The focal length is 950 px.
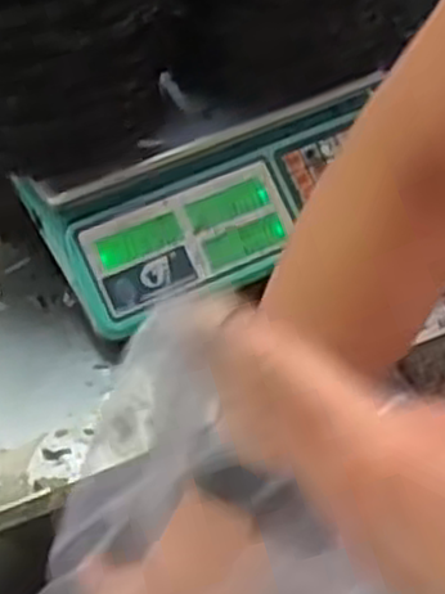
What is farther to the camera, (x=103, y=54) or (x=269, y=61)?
(x=269, y=61)

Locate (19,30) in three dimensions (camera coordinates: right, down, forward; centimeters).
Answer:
(-14.5, -19.1, 66.9)

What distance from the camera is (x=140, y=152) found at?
30.30 inches

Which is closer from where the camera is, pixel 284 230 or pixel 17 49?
pixel 17 49

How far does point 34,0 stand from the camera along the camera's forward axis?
2.144 ft

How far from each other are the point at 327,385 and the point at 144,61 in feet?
1.733

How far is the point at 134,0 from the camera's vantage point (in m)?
0.697

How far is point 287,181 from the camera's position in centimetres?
80.9

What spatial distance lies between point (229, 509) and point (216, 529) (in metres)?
0.011

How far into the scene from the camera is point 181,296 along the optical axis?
77.2 cm

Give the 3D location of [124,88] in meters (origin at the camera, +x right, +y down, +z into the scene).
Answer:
(-0.078, -0.165, 0.744)

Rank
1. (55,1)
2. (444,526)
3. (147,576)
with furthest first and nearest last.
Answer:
(55,1)
(147,576)
(444,526)

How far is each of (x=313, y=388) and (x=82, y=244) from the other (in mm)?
504

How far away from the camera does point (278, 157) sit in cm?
80.8

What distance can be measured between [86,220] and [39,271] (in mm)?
101

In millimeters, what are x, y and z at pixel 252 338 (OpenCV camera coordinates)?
(9, 12, 277)

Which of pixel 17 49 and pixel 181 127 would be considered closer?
pixel 17 49

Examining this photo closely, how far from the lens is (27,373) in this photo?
76.6 cm

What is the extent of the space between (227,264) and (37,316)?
172 mm

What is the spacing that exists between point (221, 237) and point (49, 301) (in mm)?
162

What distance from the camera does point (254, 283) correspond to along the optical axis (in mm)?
777

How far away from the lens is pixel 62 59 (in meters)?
0.700

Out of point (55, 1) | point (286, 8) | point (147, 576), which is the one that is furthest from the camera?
point (286, 8)
